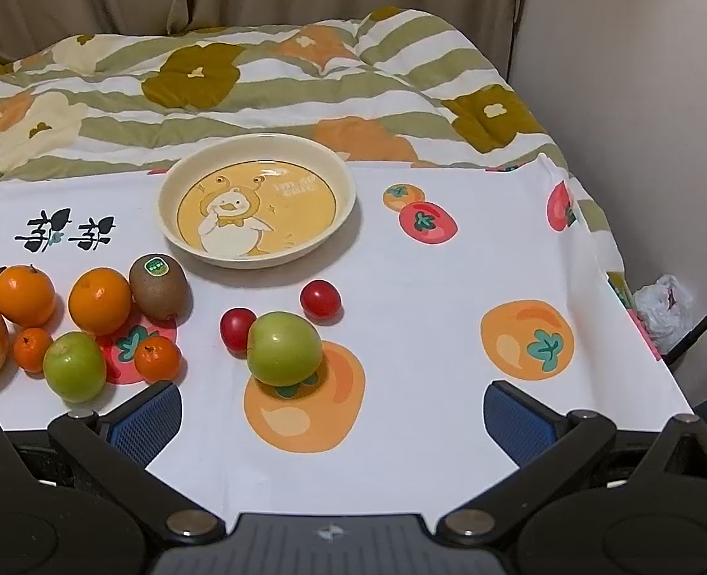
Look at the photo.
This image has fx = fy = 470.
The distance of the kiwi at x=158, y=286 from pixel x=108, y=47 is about 1161 mm.
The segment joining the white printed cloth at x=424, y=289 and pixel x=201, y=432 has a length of 228 mm.
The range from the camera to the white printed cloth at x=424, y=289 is 425 mm.
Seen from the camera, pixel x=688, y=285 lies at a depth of 761 mm.
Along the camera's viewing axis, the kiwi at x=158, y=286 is 367 mm out.
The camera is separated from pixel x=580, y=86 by 1059 mm.
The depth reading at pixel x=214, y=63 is 1006 mm.
